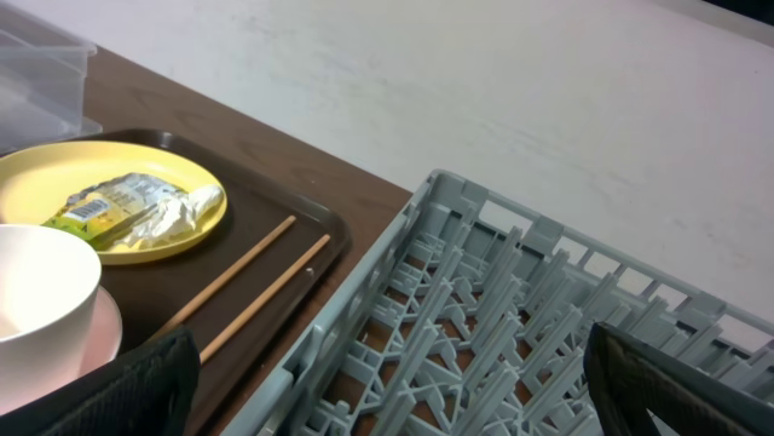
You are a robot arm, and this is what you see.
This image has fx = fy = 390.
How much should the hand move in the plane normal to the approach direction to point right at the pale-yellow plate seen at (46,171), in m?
Left: 0.312 m and down: 0.040 m.
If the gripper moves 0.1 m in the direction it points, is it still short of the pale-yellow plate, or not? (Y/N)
Y.
